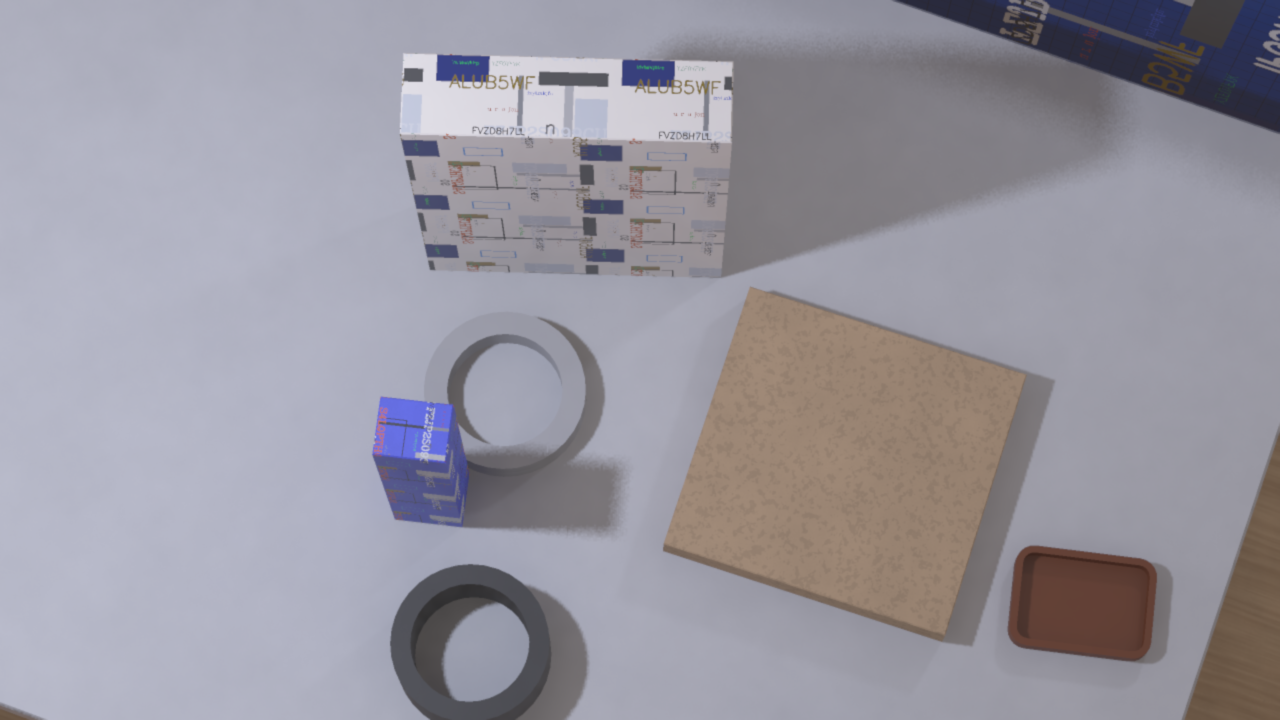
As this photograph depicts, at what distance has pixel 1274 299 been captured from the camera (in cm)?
227.6

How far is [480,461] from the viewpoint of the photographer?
2.224 m

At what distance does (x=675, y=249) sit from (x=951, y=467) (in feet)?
0.754

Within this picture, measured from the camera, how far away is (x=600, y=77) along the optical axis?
2006 millimetres

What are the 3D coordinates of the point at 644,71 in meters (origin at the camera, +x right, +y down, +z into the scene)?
(0.003, -0.170, 2.007)

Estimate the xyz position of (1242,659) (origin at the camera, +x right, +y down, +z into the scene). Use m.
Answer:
(0.520, 0.259, 2.936)

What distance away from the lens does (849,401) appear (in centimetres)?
223.2

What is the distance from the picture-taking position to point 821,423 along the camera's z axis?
87.72 inches

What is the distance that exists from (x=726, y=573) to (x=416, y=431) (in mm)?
277

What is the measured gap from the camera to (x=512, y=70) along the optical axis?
200.7cm

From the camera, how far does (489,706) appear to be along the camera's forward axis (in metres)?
2.160

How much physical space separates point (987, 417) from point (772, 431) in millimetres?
141

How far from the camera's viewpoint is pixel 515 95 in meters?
2.003

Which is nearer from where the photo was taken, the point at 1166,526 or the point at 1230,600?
the point at 1166,526

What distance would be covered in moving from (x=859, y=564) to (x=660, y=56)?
38.1 centimetres

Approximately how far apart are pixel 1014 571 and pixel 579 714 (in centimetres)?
29.9

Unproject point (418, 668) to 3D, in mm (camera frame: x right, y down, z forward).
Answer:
(-144, 201, 2214)

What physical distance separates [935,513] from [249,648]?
456mm

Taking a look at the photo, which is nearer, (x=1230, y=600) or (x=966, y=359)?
(x=966, y=359)

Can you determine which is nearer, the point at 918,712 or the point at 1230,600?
the point at 918,712

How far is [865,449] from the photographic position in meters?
2.224
